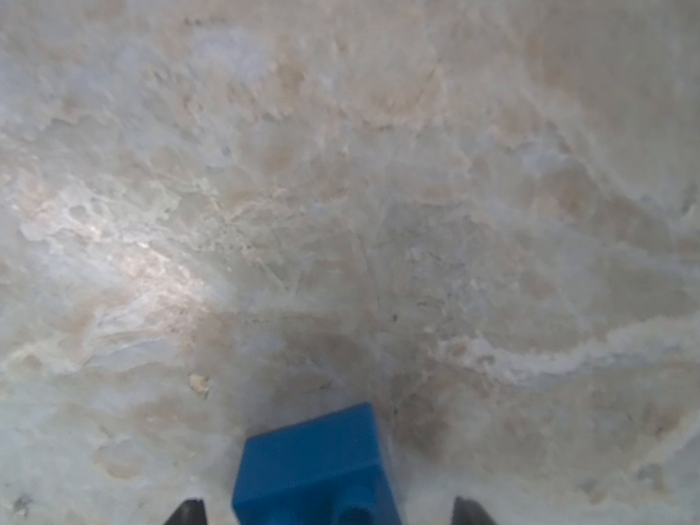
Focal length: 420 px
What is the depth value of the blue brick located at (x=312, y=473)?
8.4 cm
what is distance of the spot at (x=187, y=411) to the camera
9.7 cm
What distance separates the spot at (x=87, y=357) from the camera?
9.2 cm
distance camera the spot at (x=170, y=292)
8.9 cm
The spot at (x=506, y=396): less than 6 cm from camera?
No
